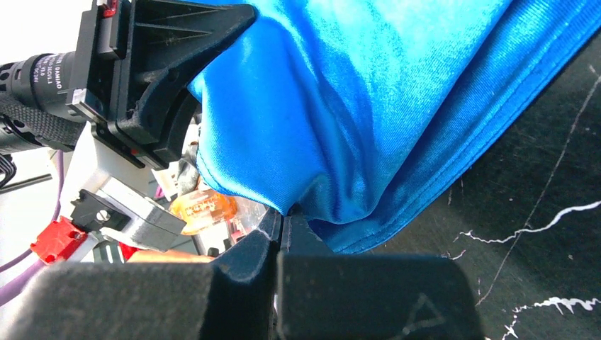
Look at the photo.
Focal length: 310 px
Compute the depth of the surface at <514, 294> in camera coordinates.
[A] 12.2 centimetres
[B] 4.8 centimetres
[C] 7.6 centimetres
[A]
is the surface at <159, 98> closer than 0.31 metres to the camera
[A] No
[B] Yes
[B]
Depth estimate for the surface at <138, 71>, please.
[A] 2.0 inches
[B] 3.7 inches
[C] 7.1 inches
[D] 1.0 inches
[C]
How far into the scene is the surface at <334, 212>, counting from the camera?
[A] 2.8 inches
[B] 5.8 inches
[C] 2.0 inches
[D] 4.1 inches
[B]
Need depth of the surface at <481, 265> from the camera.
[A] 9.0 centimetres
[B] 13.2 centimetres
[B]
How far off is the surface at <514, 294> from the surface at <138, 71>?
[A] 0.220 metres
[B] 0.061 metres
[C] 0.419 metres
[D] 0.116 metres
[A]
